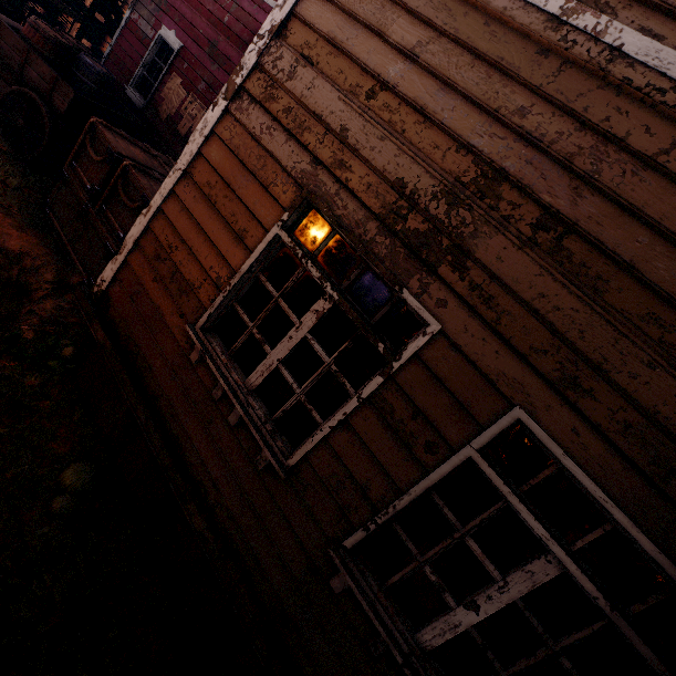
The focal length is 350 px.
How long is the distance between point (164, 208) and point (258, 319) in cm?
151

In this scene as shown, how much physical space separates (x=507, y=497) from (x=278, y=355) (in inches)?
68.3

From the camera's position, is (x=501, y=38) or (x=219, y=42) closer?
(x=501, y=38)

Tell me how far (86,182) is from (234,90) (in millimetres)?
3750

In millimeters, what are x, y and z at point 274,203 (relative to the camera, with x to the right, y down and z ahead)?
(-486, -1046, 2731)

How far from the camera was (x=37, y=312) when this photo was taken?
13.6 feet

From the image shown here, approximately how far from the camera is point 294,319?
266 centimetres

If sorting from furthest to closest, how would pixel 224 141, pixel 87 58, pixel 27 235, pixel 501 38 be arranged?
pixel 87 58 > pixel 27 235 > pixel 224 141 > pixel 501 38

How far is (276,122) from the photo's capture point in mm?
2757

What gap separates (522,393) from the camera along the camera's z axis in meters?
1.92

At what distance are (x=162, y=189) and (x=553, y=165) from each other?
3148 mm

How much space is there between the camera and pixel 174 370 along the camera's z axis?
3137 mm

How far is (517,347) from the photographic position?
6.33 feet

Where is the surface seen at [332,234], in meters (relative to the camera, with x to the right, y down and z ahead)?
(-0.04, -0.75, 2.54)

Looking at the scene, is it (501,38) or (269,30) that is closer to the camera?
(501,38)

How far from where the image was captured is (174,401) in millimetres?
3128

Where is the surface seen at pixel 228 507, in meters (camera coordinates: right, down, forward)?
(-0.85, 1.32, 2.80)

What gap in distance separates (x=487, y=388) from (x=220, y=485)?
216 centimetres

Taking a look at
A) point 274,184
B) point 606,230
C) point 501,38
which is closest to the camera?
point 606,230

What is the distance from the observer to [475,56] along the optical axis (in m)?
2.10

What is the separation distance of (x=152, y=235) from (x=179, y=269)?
1.81 ft

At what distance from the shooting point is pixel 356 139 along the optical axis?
2.41m

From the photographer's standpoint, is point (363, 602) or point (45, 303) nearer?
point (363, 602)
